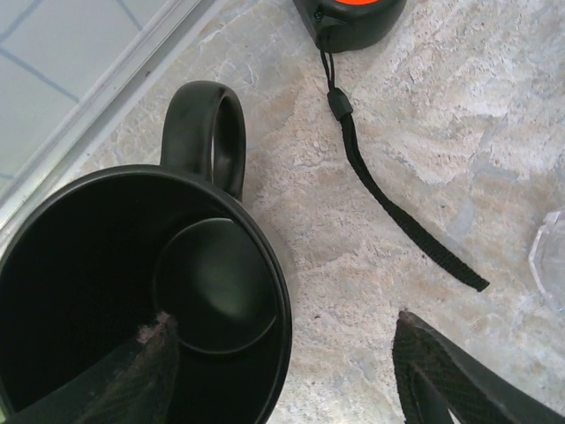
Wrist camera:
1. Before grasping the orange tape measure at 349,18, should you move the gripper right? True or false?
true
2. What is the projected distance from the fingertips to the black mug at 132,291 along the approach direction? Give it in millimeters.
52 mm
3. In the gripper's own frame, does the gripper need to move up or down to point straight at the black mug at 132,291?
down
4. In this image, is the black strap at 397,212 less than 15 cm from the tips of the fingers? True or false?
true
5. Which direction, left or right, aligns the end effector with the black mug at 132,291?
left
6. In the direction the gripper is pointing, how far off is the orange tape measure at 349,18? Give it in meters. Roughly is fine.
0.11 m
